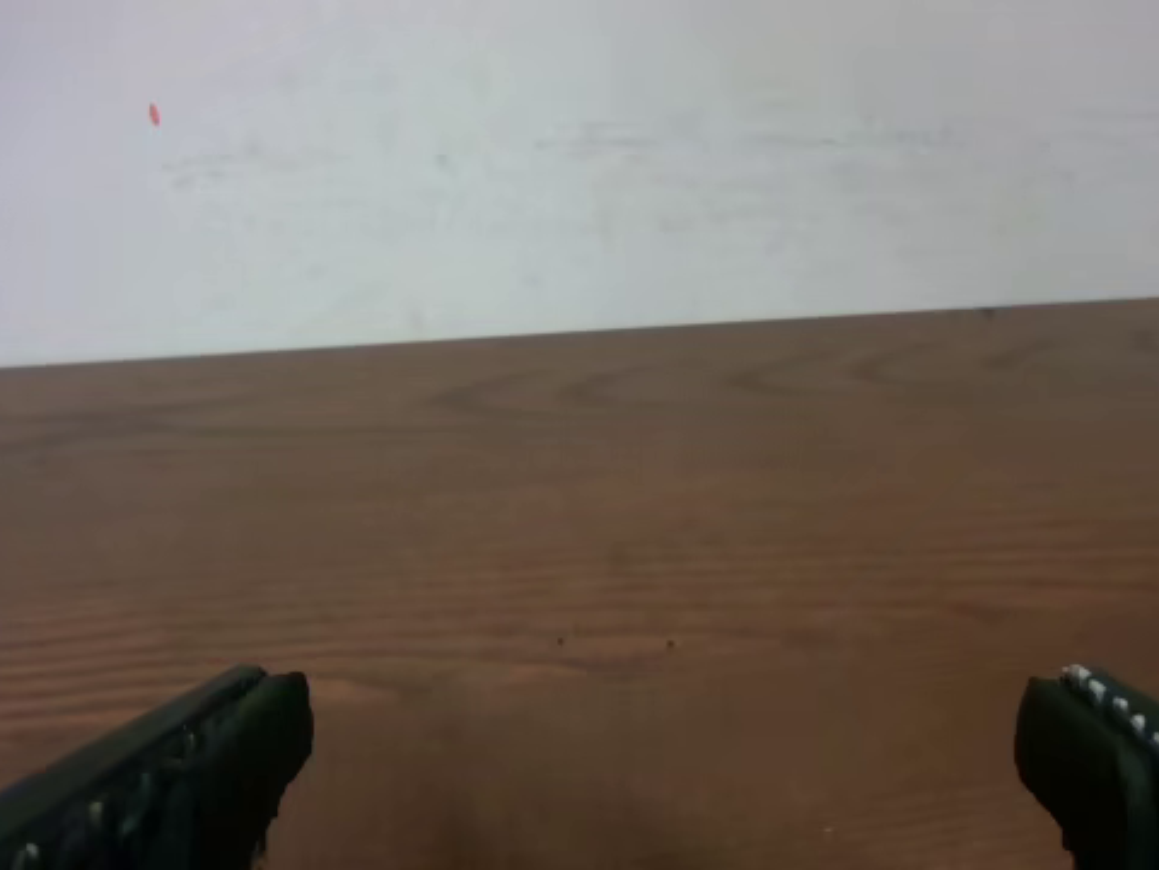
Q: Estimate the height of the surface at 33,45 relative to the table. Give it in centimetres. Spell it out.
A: twenty centimetres
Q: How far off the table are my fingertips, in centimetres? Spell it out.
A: seventeen centimetres
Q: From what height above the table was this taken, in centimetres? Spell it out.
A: twenty-five centimetres
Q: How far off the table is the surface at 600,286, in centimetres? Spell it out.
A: four centimetres
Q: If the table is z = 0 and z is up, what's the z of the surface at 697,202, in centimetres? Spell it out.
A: ten centimetres
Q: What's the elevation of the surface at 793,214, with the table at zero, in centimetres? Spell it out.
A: nine centimetres
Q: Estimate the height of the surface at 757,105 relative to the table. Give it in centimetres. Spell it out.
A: sixteen centimetres
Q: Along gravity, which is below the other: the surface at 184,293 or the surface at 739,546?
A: the surface at 739,546
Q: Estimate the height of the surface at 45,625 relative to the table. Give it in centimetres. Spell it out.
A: zero centimetres
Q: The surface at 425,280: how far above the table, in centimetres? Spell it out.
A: five centimetres
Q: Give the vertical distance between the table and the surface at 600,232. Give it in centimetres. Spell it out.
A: eight centimetres
